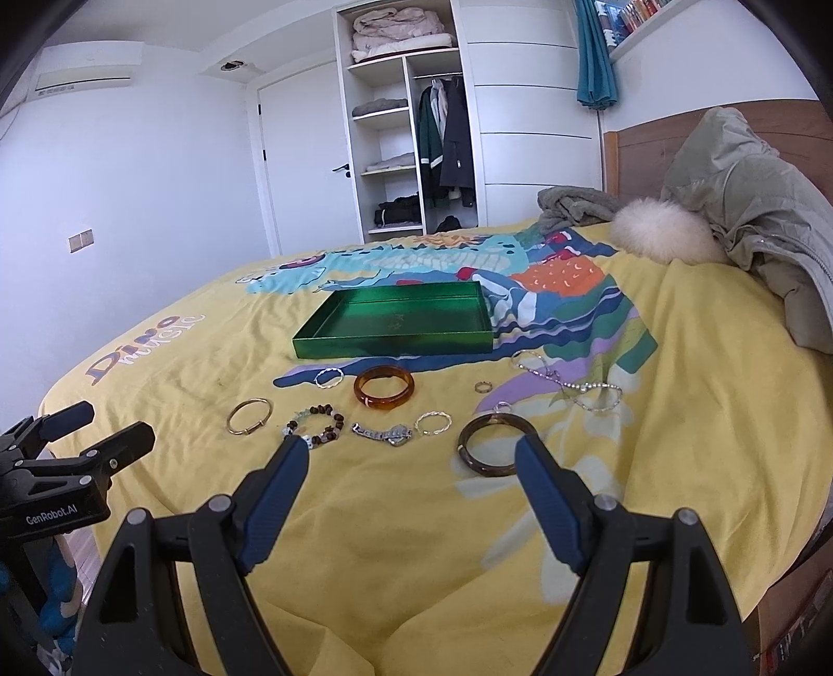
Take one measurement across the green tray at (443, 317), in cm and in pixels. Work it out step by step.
True span ≈ 31.8 cm
Edges: (306, 322), (489, 317)
Span in the image = √((489 − 306)² + (322 − 317)²) = 183 px
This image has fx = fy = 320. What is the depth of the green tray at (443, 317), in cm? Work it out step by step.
Distance = focal length × true span ÷ span in the image = 320 × 31.8 ÷ 183 = 55.6 cm
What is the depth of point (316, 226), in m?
2.465
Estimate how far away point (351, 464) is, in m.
0.297
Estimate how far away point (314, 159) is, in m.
2.165
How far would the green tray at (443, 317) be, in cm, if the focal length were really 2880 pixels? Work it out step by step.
Distance = focal length × true span ÷ span in the image = 2880 × 31.8 ÷ 183 = 500.5 cm
